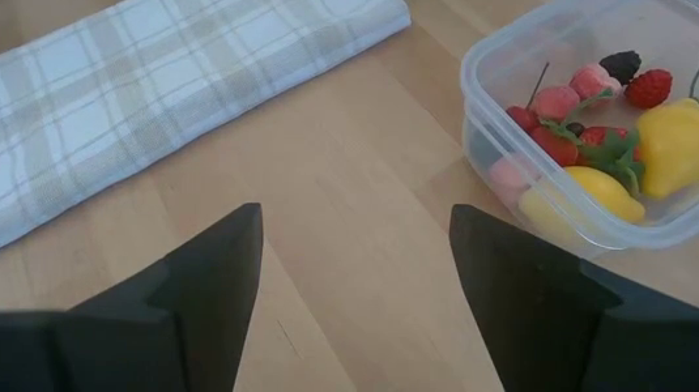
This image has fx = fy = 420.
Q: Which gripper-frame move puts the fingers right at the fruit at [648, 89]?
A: 20 centimetres right, 0 centimetres up and 17 centimetres forward from the fingertips.
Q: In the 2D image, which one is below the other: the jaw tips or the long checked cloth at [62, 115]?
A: In the 2D image, the jaw tips are below the long checked cloth at [62, 115].
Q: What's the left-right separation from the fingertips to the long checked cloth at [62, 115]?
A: 21 centimetres left.
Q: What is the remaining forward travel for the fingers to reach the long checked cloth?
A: About 20 centimetres.
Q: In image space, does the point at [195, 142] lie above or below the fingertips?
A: In the camera image, the point at [195, 142] is above the fingertips.
